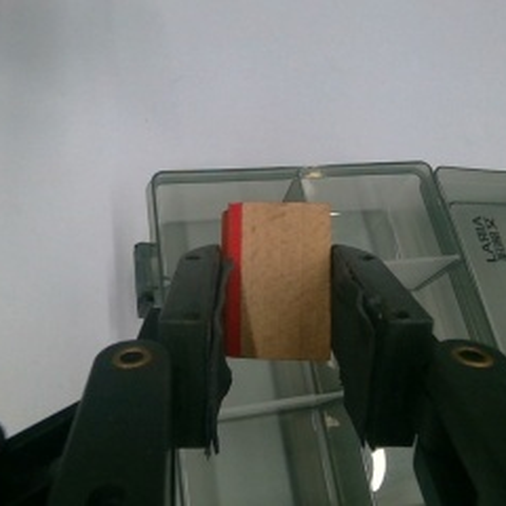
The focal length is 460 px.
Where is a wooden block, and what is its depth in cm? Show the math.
Location: (277, 235)
Edge pixels: (277, 203), (277, 357)
Apparent size = 357 - 203 = 154 px
Physical size: about 2.9 cm
Depth = focal length * physical size / apparent size = 460 * 2.9 / 154 = 8.7 cm
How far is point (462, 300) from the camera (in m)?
0.196
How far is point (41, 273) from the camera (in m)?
0.209
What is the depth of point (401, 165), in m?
0.214
